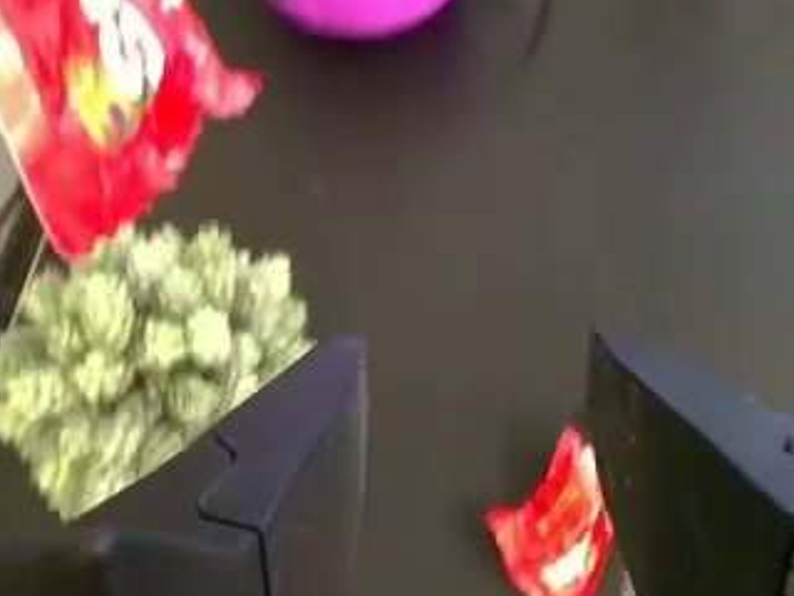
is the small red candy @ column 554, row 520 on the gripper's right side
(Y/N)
Y.
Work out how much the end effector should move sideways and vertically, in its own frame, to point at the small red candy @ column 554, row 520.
Move the gripper 0.06 meters right and 0.24 meters down.
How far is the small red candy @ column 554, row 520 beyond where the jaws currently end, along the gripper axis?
0.24 meters ahead.
